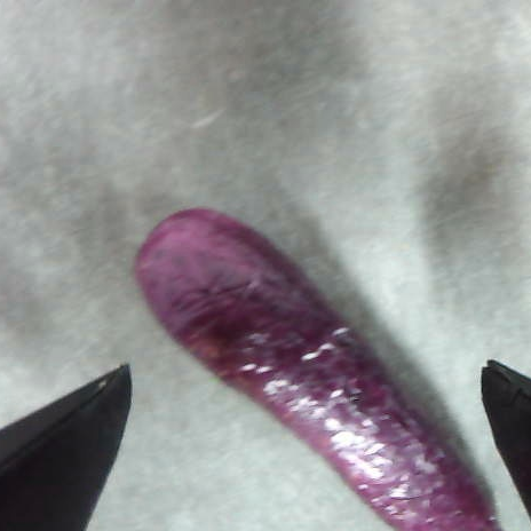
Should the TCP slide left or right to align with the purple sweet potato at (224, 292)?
Left, as far as I can tell.
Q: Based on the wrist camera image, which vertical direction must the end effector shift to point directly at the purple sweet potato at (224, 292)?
Needs to go up.
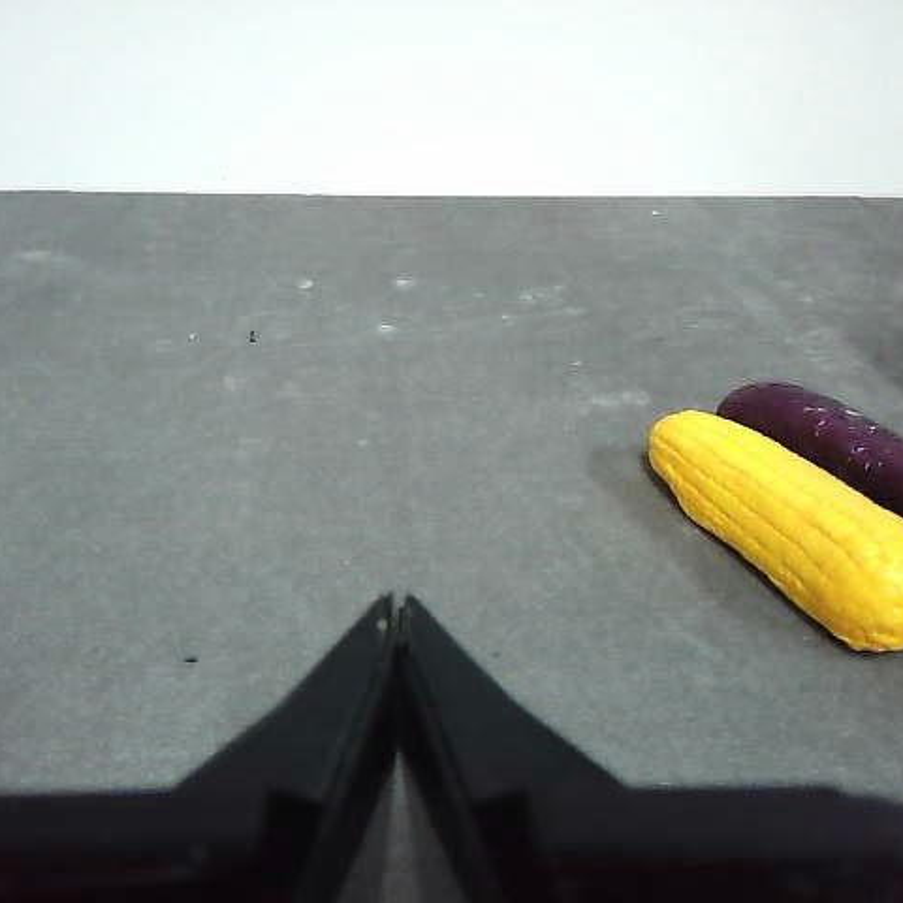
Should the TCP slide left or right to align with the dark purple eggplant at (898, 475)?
Right, as far as I can tell.
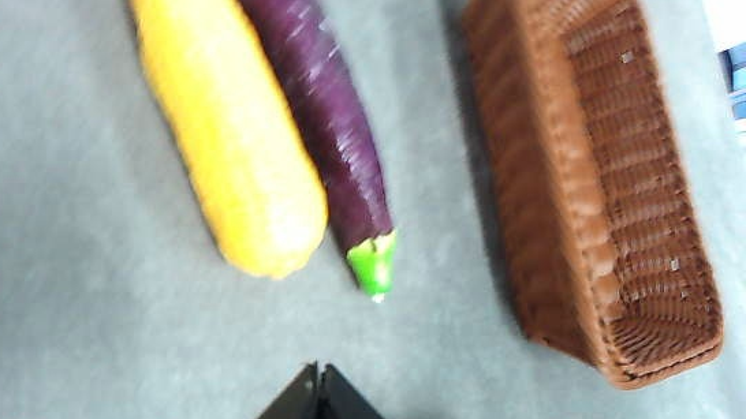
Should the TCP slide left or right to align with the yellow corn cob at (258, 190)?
Left, as far as I can tell.
